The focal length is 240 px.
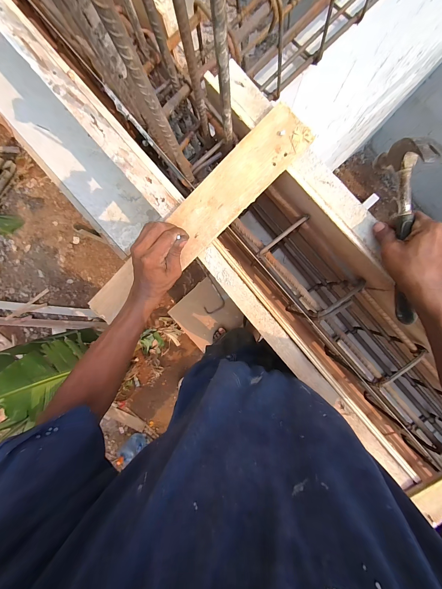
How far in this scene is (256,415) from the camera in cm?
32.0

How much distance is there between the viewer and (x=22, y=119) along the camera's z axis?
128.6cm

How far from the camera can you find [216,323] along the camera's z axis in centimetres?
138.6

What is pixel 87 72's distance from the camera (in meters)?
0.443

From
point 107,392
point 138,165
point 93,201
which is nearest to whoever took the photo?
point 107,392

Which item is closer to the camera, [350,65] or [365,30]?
[365,30]

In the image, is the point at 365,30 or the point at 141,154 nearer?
the point at 141,154

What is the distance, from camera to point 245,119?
0.379 m

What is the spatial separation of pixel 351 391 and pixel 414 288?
0.500 m

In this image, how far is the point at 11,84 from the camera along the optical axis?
4.117 ft

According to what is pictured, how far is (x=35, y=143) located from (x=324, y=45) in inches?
57.00

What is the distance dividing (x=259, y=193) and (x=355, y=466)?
1.182ft

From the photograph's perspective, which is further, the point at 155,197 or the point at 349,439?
the point at 155,197

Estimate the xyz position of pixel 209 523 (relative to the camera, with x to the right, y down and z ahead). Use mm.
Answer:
(-8, 162, 172)

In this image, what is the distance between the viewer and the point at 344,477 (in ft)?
0.719

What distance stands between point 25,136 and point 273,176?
1.601m

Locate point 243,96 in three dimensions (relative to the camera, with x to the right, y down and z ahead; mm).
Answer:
(35, -306, 376)

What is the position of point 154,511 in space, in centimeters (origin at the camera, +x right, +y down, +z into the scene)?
(-4.7, 15.3, 17.2)

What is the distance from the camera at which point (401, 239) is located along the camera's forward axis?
33.7 cm

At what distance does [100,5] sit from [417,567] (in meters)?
0.415

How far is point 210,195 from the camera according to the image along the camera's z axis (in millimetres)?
383

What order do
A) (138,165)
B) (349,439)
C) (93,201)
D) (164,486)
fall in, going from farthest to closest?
(93,201) → (138,165) → (349,439) → (164,486)

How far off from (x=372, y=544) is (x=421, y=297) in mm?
253
